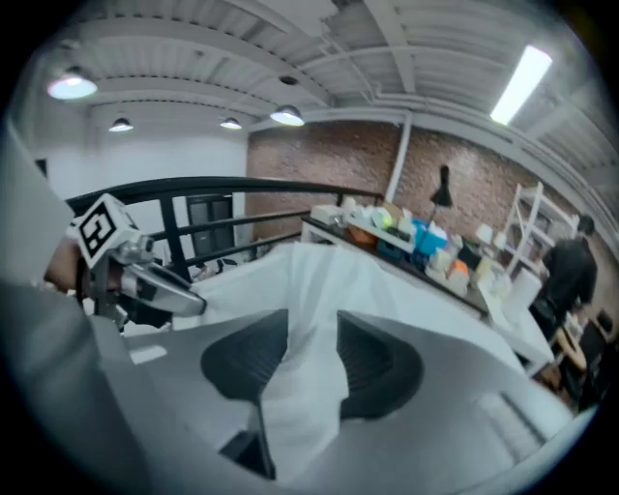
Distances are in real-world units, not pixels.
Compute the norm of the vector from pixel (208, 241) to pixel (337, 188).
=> 5.79 meters
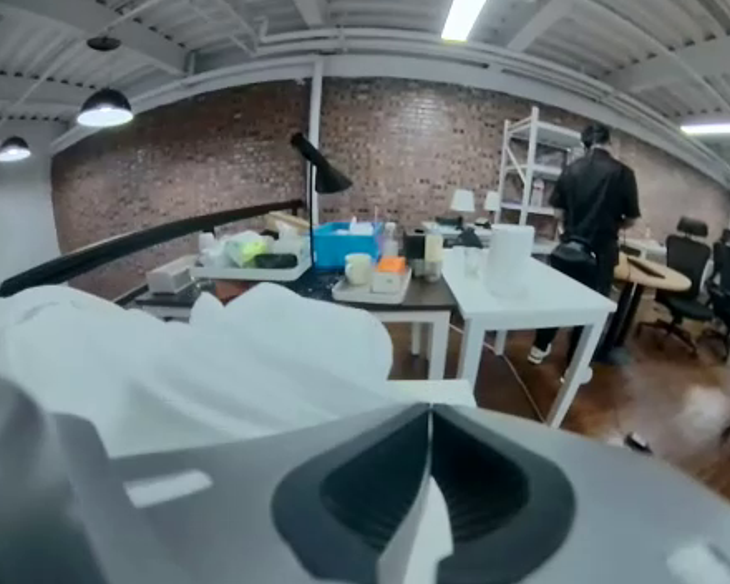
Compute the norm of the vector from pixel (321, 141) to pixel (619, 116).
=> 3.92 meters
